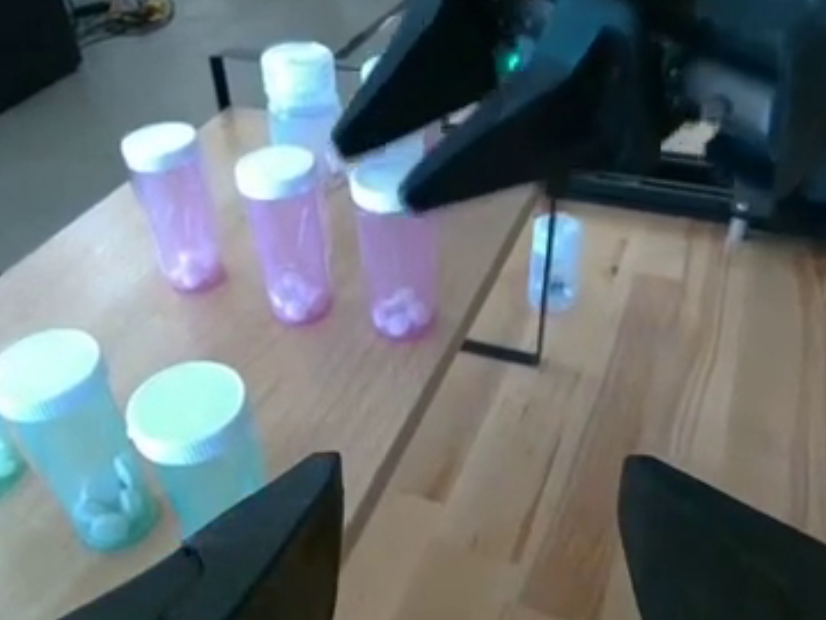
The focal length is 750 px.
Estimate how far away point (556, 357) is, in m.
0.474
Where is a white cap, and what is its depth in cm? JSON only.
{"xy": [189, 405], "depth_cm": 16.4}
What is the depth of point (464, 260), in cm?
30.7
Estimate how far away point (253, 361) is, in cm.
26.6
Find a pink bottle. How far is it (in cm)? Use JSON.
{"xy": [159, 148], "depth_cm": 26.5}
